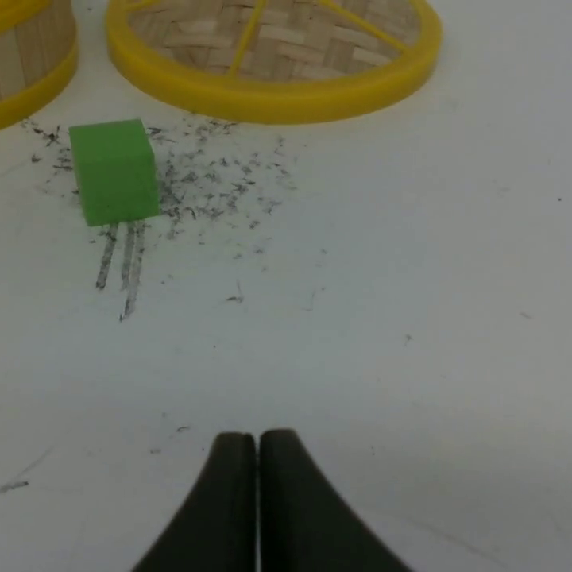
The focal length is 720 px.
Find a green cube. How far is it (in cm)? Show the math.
Pixel: (113, 153)
Opposite edges: (108, 122), (122, 221)
Span in the image = √((122 - 108)² + (221 - 122)²) = 100 px
Real span ≈ 4.8 cm
Depth = focal length × real span / span in the image = 720 × 4.8 / 100 = 34.6 cm
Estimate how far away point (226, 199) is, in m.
0.367
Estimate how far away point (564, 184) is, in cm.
38.4
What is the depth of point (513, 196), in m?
0.374
